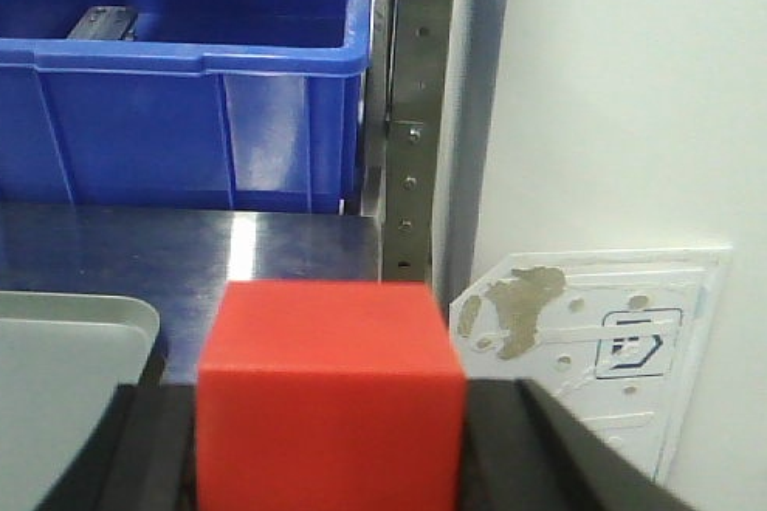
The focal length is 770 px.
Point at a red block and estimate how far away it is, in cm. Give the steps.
Location: (332, 387)
Edges: (198, 435), (460, 442)
Size in pixels = √((460 - 198)² + (442 - 435)²) = 262 px
Physical size ≈ 3.4 cm
Depth = focal length × physical size / size in pixels = 770 × 3.4 / 262 = 10.0 cm
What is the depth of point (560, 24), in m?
0.76
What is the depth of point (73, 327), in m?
0.48
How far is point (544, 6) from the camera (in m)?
0.75
